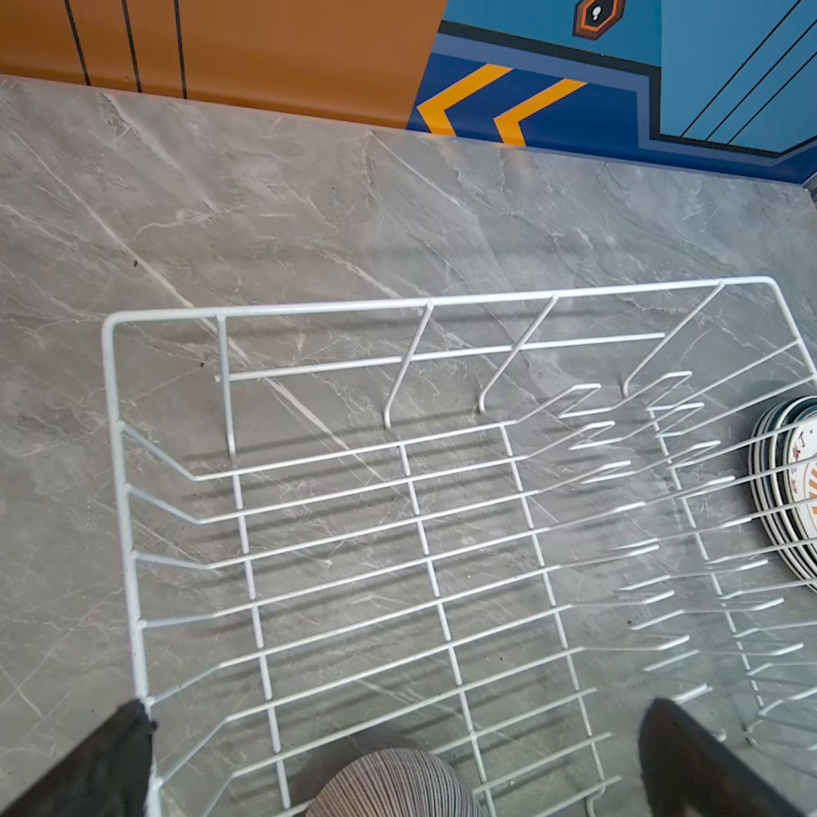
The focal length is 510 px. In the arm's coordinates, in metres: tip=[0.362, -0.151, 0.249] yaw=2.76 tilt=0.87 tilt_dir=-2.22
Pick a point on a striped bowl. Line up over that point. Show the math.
Striped bowl: pixel (391, 798)
Going straight down, the gripper lands at: (277, 679)
Offset right in the image ~ 0.053 m
Offset up in the image ~ -0.050 m
Image right, in the arm's axes = (cos(yaw), sin(yaw)) = (cos(2.76), sin(2.76)) = (-0.928, 0.372)
Image up, in the arm's axes = (-sin(yaw), cos(yaw)) = (-0.372, -0.928)
Move = offset right * image right + offset up * image up = 0.053 * (-0.928, 0.372) + (-0.050) * (-0.372, -0.928) = (-0.031, 0.066) m
Goal = tip + move = (0.362, -0.151) + (-0.031, 0.066) = (0.331, -0.085) m
Length of the move = sqrt((-0.031)**2 + 0.066**2) = 0.073 m
Lined up to begin with (within 0.02 m)? 0.073 >= 0.02, so no
